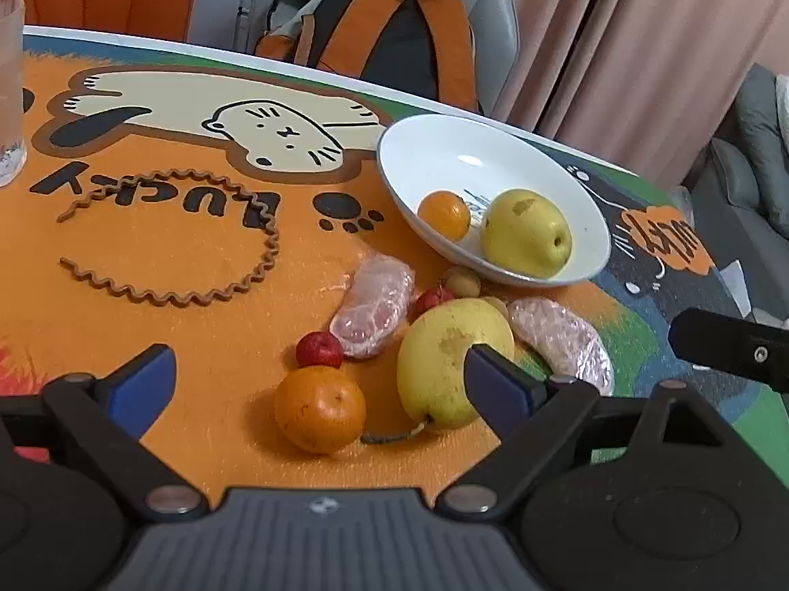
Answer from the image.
To crop this photo so the small orange @ (318, 401) is cut out but the yellow pear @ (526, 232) stays in, which side should be trimmed: left or right?
(A) right
(B) left
Answer:
B
If the screen darkens row by row starting at the bottom, which of the yellow pear or the red fruit @ (318, 349) goes dark first?
(A) the yellow pear
(B) the red fruit
Answer:
B
For a person standing opposite the camera and facing it, which side of the yellow pear is the small orange @ (318, 401) on from their point of view, right or left?
(A) left
(B) right
Answer:
B
